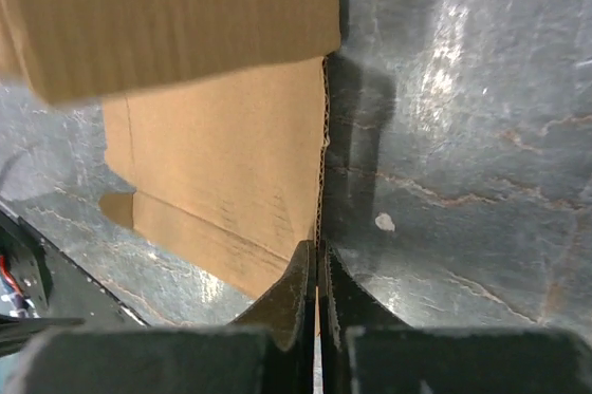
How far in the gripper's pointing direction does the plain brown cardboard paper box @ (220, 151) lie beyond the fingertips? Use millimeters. Roughly 44 millimeters ahead of the tips.
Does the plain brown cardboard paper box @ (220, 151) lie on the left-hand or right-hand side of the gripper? Left, no doubt.
